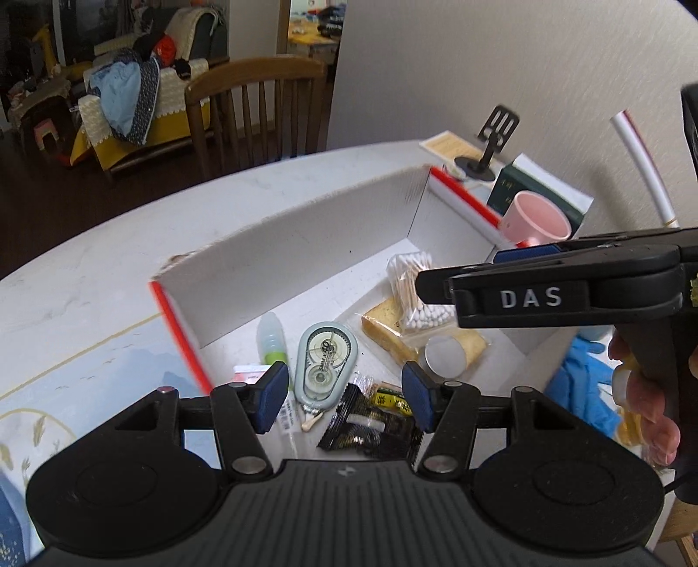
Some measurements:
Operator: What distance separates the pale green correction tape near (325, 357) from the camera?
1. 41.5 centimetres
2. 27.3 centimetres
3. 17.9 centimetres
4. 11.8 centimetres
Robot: 2
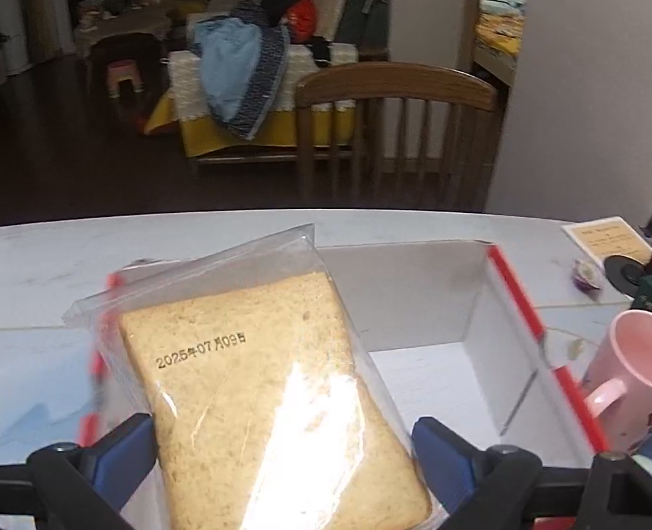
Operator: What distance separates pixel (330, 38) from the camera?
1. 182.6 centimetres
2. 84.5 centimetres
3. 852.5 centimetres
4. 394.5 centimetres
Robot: 1
